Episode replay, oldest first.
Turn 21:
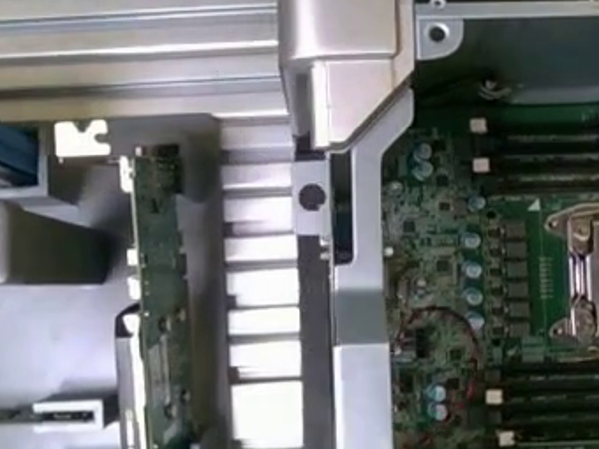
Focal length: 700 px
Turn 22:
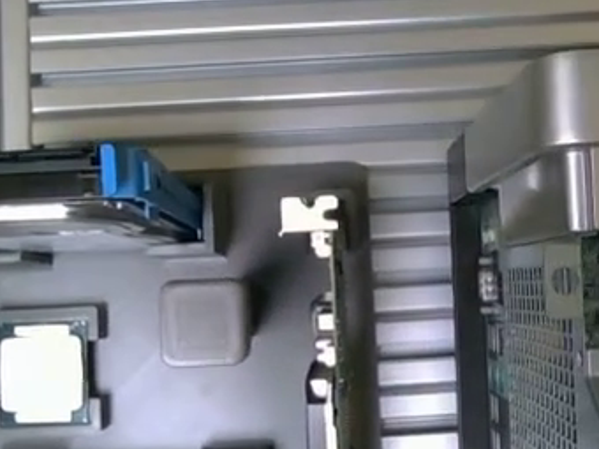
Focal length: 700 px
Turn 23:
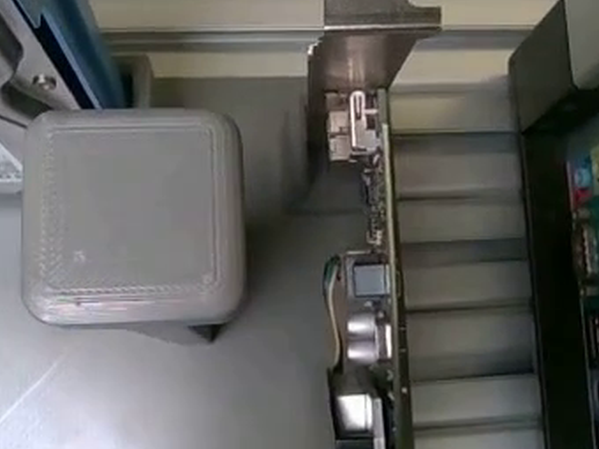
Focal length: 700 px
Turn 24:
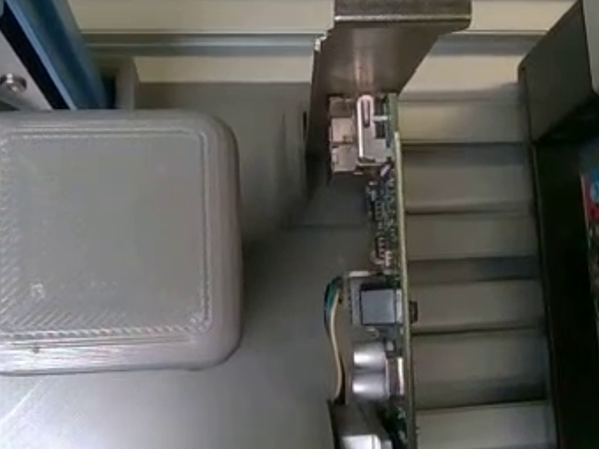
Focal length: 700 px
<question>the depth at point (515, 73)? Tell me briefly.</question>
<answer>Roughly 0.239m from the viewpoint.</answer>
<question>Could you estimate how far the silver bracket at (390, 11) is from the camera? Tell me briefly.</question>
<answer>Approximately 0.094m.</answer>
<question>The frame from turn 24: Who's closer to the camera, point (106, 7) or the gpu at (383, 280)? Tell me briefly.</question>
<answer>The gpu at (383, 280), by the look of it.</answer>
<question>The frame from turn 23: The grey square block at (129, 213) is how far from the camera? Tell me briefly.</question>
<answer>0.088m or so.</answer>
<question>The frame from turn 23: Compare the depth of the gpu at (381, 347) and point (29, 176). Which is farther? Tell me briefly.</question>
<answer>The gpu at (381, 347) sits farther back.</answer>
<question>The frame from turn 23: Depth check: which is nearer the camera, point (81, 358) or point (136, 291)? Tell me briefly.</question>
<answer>Point (136, 291), by the look of it.</answer>
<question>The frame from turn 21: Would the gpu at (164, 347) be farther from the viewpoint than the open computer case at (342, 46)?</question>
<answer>Yes</answer>
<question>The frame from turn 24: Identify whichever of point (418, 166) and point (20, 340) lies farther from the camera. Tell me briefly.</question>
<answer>Point (418, 166) is further.</answer>
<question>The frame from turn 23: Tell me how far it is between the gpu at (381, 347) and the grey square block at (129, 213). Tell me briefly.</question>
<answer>Best guess: 0.075m.</answer>
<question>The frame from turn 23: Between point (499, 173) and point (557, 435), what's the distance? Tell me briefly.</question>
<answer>approx 0.091m</answer>
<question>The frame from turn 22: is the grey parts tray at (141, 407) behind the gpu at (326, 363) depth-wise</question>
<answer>Yes</answer>
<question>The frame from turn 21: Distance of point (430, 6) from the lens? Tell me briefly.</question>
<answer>That's 0.217m.</answer>
